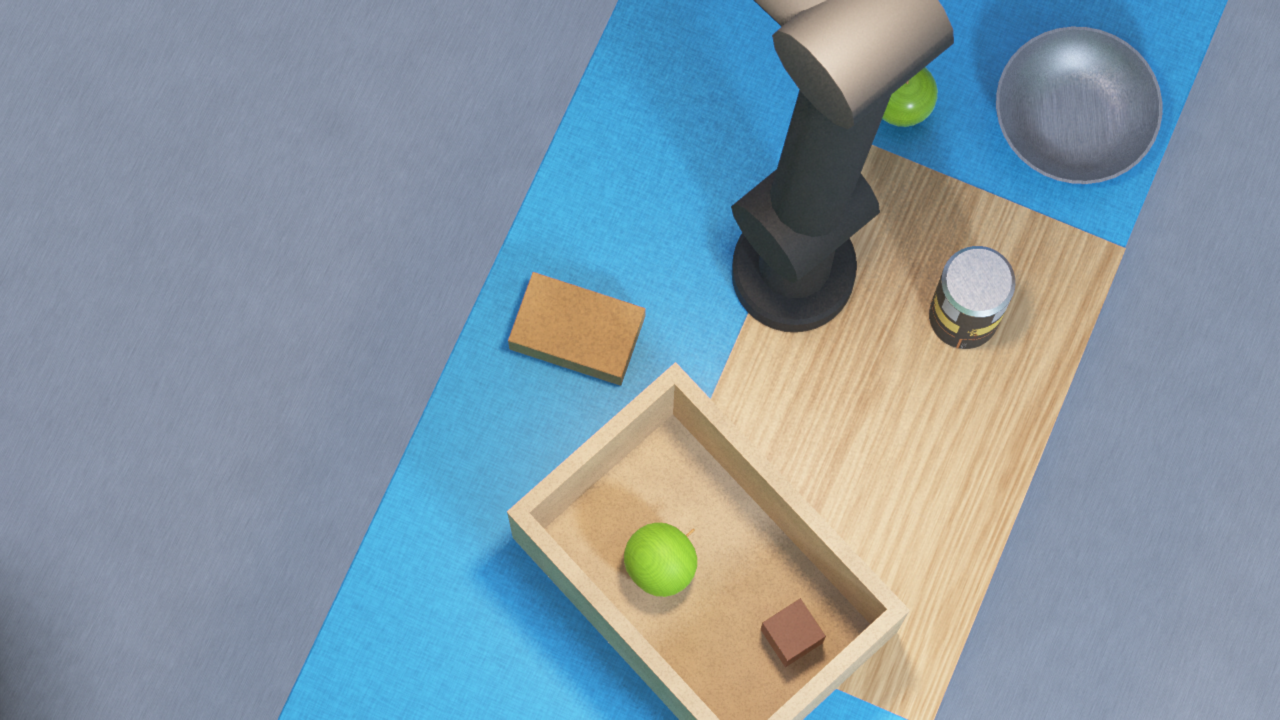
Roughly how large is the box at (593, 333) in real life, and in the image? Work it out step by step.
Real size: about 11.2 cm
Edges: (519, 309), (634, 347)
Apparent size = sqrt((634 - 519)^2 + (347 - 309)^2) = 121 px
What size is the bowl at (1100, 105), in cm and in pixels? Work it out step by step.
Real size: about 15.5 cm
Edges: (996, 105), (1161, 105)
Apparent size = 1161 - 996 = 165 px
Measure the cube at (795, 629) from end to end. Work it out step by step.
Real size: about 4.5 cm
Edges: (771, 646), (813, 619)
Apparent size = sqrt((813 - 771)^2 + (646 - 619)^2) = 50 px
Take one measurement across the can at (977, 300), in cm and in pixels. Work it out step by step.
Real size: about 6.5 cm
Edges: (938, 282), (1004, 313)
Apparent size = sqrt((1004 - 938)^2 + (313 - 282)^2) = 73 px
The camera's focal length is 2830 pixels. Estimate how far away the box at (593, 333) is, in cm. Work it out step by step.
Depth = focal length * real size / apparent size = 2830 * 11.2 / 121 = 262.0 cm
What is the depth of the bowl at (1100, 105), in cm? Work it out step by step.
Depth = focal length * real size / apparent size = 2830 * 15.5 / 165 = 265.8 cm
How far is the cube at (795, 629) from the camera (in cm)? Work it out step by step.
Depth = focal length * real size / apparent size = 2830 * 4.5 / 50 = 254.7 cm
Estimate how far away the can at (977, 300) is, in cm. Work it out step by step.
Depth = focal length * real size / apparent size = 2830 * 6.5 / 73 = 252.0 cm
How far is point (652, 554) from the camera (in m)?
2.513
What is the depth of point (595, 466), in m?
2.531
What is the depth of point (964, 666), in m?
3.388
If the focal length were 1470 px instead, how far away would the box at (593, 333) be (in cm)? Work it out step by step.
Depth = focal length * real size / apparent size = 1470 * 11.2 / 121 = 136.1 cm
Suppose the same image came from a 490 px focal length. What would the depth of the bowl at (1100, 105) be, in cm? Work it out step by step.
Depth = focal length * real size / apparent size = 490 * 15.5 / 165 = 46.0 cm
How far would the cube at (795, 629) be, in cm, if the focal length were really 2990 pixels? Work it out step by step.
Depth = focal length * real size / apparent size = 2990 * 4.5 / 50 = 269.1 cm
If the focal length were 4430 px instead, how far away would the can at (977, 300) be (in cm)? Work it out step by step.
Depth = focal length * real size / apparent size = 4430 * 6.5 / 73 = 394.5 cm
